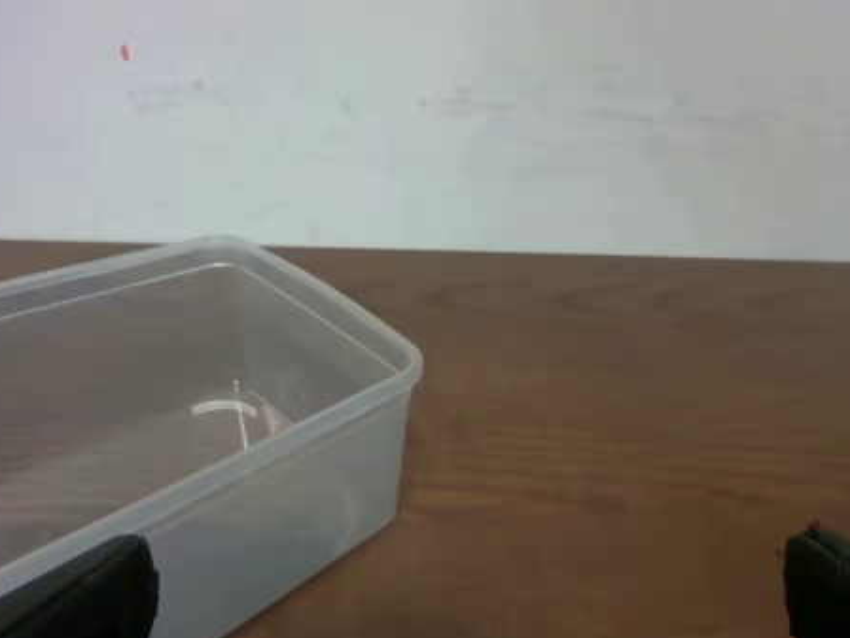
How much do the fingers need to go left or right to get in line with the container at (156, 394)? A rough figure will do. -> 20 centimetres left
Along the gripper's pointing direction, would the container at (156, 394) lie beyond a 10 centimetres advance? True or false? -> true
